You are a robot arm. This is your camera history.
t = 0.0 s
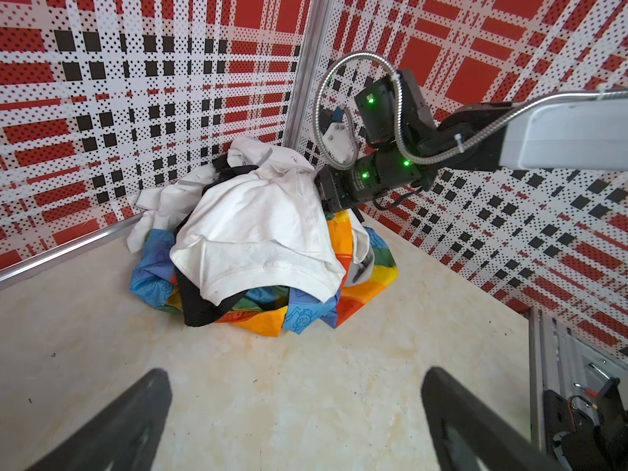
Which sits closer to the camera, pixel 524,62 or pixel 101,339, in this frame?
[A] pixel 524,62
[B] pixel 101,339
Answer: [B]
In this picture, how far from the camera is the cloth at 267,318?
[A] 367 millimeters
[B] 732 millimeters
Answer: [A]
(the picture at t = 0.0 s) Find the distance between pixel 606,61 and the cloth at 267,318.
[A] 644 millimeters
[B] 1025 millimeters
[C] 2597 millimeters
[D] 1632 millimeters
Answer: [A]
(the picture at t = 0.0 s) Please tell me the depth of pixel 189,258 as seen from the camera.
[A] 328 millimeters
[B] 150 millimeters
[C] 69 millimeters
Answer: [A]
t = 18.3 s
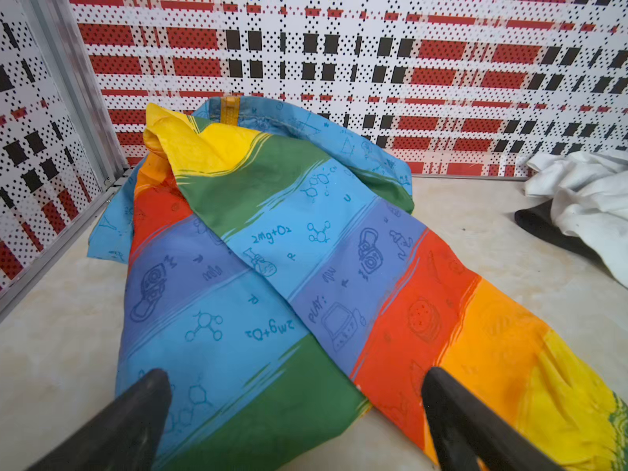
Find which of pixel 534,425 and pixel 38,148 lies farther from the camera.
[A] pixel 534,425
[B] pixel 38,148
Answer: [B]
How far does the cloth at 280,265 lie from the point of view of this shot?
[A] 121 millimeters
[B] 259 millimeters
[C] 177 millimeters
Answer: [C]
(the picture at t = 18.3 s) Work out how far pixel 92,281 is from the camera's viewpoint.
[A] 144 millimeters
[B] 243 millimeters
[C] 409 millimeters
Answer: [B]
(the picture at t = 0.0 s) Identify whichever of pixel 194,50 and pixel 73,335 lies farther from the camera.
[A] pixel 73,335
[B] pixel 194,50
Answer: [B]
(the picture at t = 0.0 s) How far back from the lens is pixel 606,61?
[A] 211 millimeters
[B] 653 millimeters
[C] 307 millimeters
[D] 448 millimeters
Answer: [D]
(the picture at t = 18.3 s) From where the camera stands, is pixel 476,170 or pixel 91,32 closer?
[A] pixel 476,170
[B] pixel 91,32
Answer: [B]
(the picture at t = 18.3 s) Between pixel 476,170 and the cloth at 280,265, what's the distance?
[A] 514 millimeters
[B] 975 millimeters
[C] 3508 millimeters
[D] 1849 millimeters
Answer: [A]
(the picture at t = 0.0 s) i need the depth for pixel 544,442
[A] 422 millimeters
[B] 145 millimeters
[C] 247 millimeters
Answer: [A]
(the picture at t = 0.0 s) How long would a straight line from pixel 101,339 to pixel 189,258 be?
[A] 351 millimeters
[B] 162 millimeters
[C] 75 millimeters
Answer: [B]
